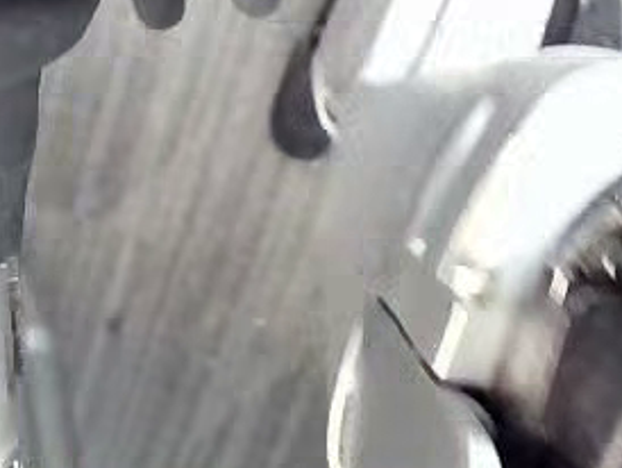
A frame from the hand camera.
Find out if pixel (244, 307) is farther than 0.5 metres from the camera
yes
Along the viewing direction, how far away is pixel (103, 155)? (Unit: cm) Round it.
63 centimetres
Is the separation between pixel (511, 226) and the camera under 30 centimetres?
yes
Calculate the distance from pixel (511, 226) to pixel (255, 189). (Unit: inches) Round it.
19 inches
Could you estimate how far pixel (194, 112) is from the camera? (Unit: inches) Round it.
24 inches
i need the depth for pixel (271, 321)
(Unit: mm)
686 millimetres
